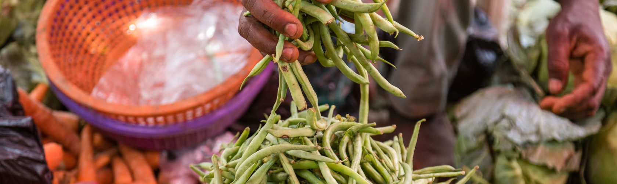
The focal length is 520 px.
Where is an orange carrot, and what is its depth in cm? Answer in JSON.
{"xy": [49, 123], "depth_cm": 82.3}
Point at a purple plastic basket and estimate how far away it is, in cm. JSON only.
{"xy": [175, 130], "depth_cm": 79.4}
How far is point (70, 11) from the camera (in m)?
0.896
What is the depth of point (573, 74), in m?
0.815
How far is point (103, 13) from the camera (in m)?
0.940
